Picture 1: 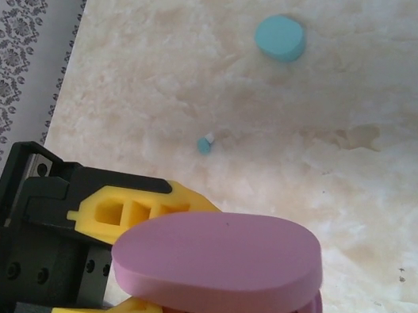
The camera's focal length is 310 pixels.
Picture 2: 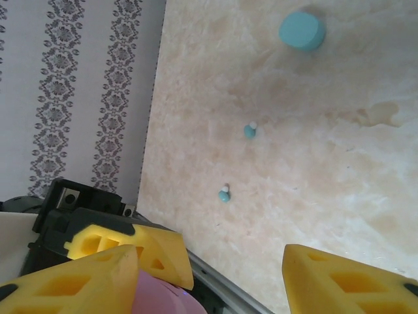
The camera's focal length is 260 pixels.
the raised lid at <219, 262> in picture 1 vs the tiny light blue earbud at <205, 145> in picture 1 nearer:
raised lid
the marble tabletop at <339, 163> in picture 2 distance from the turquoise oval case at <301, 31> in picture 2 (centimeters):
17.2
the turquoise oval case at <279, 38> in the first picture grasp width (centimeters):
6.1
